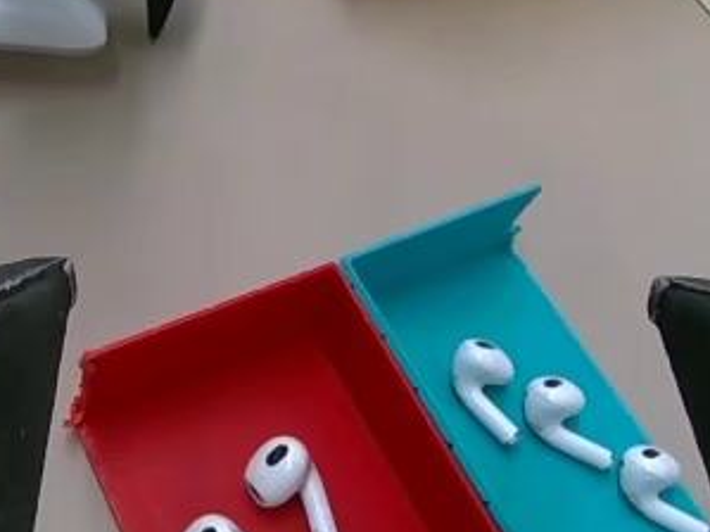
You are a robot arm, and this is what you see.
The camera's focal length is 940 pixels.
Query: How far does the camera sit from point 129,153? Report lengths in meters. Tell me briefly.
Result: Around 0.287 metres.
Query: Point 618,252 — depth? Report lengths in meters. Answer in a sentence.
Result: Its depth is about 0.311 metres.
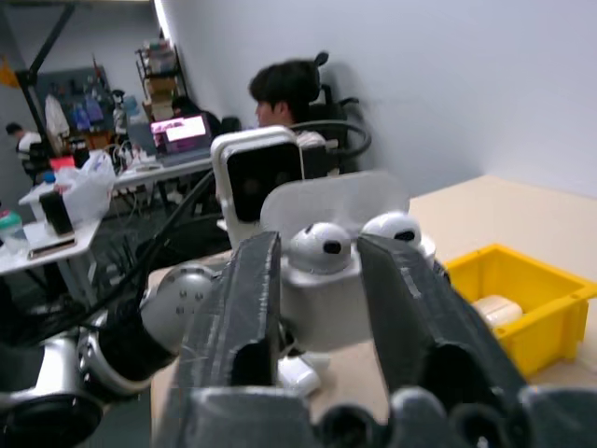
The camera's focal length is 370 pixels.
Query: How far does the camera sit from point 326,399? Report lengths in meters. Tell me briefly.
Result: Around 0.343 metres.
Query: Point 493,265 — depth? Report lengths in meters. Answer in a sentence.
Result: Its depth is about 0.405 metres.
